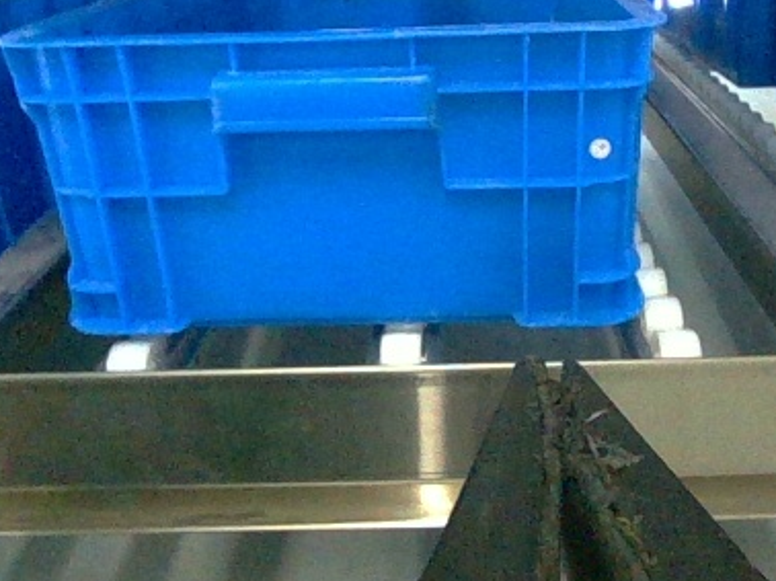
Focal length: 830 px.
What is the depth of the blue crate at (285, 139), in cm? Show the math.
Physical size ≈ 29.6 cm
Edge pixels: (43, 144), (639, 134)
Size in pixels = sqrt((639 - 43)^2 + (144 - 134)^2) = 596 px
Depth = focal length * physical size / size in pixels = 830 * 29.6 / 596 = 41.2 cm
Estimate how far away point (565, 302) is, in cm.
43.7
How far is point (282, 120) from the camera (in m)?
0.379
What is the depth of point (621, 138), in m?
0.403
